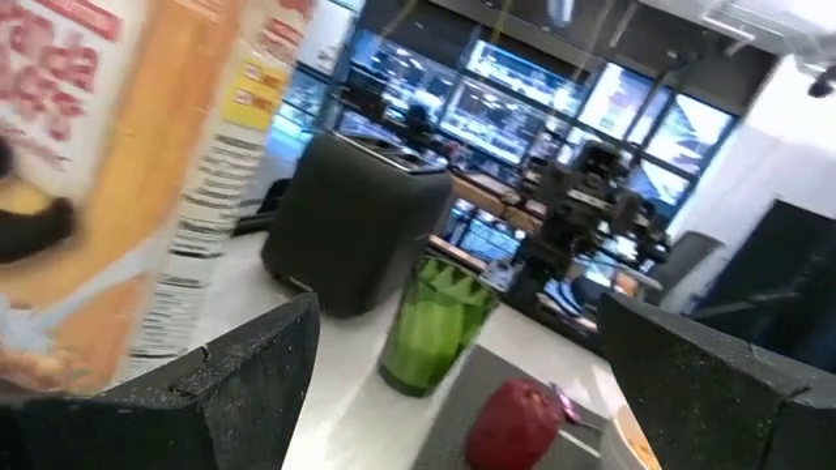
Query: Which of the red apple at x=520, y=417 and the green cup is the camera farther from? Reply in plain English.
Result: It's the green cup.
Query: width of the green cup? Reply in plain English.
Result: The green cup: about 73 mm.
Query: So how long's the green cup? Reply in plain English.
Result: Around 134 mm, longest side.
